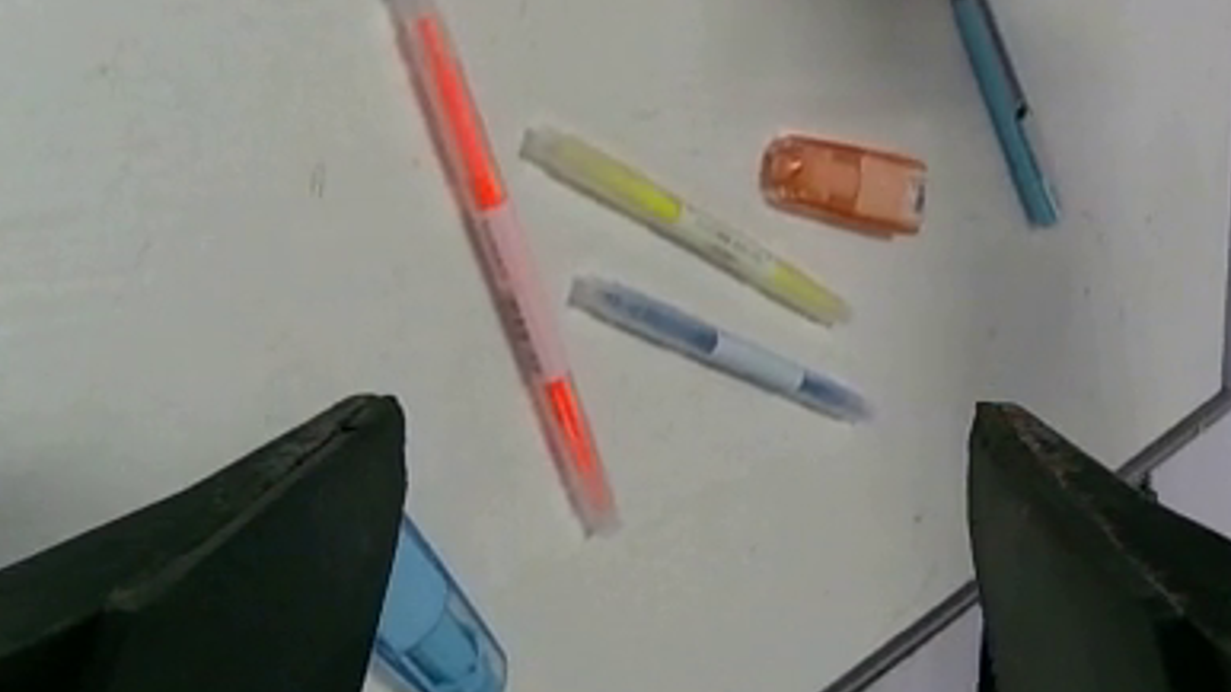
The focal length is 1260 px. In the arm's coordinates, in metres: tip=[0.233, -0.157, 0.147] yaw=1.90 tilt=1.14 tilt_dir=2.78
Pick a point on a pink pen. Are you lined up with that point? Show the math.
Pink pen: at (419, 33)
Spot straight below the gripper: (105, 333)
Error right in the picture ≈ 0.068 m
Error up in the picture ≈ 0.058 m
Picture right, in the arm's axes = (cos(yaw), sin(yaw)) = (cos(1.90), sin(1.90)) = (-0.323, 0.946)
Picture up, in the arm's axes = (-sin(yaw), cos(yaw)) = (-0.946, -0.323)
Move = error right × picture right + error up × picture up = 0.068 × (-0.323, 0.946) + 0.058 × (-0.946, -0.323) = (-0.077, 0.046) m
Goal = tip + move = (0.233, -0.157) + (-0.077, 0.046) = (0.156, -0.111) m
Length of the move = √((-0.077)² + 0.046²) = 0.090 m
Lined up (within 0.02 m)? 0.090 ≥ 0.02, so no
